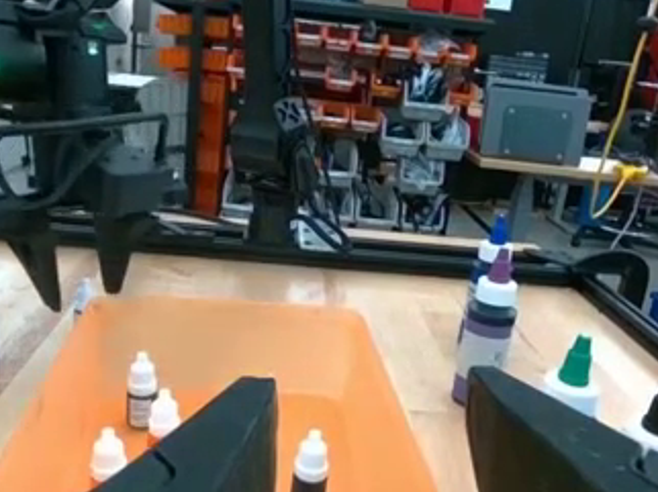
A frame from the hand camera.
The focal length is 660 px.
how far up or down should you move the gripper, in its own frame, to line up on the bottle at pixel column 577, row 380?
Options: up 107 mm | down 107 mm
down 107 mm
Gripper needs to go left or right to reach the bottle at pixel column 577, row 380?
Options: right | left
right
